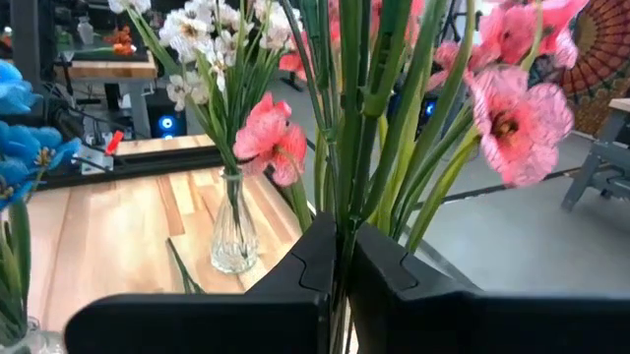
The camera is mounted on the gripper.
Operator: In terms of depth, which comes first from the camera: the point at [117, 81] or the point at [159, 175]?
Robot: the point at [159, 175]
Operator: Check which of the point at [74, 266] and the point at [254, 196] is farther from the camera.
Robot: the point at [254, 196]
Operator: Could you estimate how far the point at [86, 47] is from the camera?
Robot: 164.8cm
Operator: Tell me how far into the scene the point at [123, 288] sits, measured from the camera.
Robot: 40.2cm
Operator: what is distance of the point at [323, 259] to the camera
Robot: 7.1cm
